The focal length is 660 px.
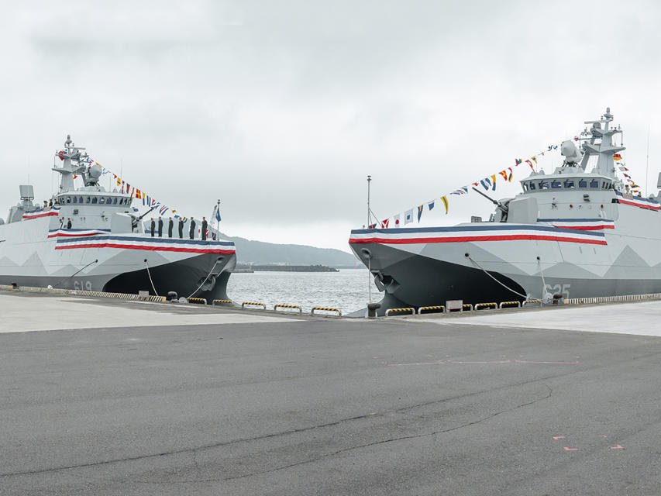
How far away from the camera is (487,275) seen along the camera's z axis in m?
29.4

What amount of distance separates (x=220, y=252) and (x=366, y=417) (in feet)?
103

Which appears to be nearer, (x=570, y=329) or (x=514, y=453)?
(x=514, y=453)

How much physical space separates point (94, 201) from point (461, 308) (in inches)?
1229

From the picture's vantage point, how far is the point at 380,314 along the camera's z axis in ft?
106

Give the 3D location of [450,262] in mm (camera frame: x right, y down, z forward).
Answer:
(5248, 628, 29098)

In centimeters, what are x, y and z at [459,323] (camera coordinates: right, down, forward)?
(398, 233, 2049)

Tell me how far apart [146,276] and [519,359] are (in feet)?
94.1

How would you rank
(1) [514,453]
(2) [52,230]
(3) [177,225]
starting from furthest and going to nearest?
(3) [177,225] → (2) [52,230] → (1) [514,453]

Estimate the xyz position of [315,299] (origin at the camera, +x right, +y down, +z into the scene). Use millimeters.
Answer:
(-1558, 5176, 66673)

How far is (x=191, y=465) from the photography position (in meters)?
5.51

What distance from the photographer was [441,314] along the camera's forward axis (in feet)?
79.9

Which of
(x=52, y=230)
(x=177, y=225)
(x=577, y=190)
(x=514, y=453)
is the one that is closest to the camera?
(x=514, y=453)

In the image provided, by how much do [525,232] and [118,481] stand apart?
2705cm

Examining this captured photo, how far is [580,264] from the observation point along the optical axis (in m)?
32.5

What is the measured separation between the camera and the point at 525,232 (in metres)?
29.9

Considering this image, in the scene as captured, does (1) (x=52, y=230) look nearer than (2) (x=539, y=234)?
No

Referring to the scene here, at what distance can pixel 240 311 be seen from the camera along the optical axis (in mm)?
25319

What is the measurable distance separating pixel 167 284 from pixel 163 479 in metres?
33.9

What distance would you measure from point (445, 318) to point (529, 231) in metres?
9.54

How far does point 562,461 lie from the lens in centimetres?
581

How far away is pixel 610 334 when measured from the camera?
1729 centimetres

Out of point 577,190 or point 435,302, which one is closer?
point 435,302
